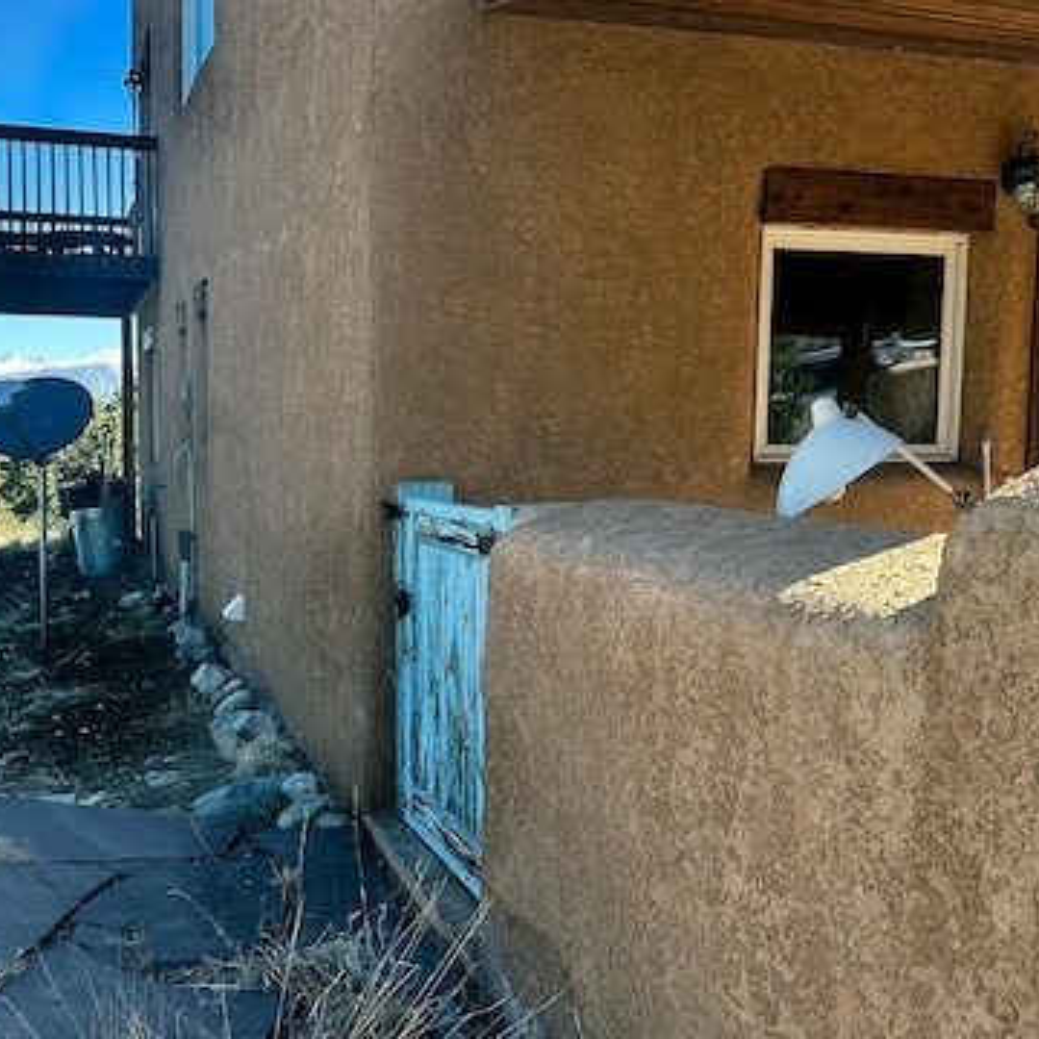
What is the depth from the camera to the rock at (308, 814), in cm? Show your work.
Opposite edges: (277, 818), (340, 814)
True size across the view ≈ 26.0 cm
Apparent size = √((340 - 277)² + (818 - 814)²) = 63 px
Focal length ≈ 1090 px
Distance = focal length · true size / apparent size = 1090 · 26.0 / 63 = 449.8 cm
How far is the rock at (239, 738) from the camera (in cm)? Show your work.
Opposite edges: (214, 744), (273, 719)
True size across the view ≈ 34.6 cm
Apparent size = √((273 - 214)² + (744 - 719)²) = 64 px
Distance = focal length · true size / apparent size = 1090 · 34.6 / 64 = 589.3 cm
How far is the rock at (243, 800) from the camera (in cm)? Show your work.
Opposite edges: (189, 807), (284, 796)
True size across the view ≈ 41.1 cm
Apparent size = √((284 - 189)² + (807 - 796)²) = 96 px
Distance = focal length · true size / apparent size = 1090 · 41.1 / 96 = 466.7 cm
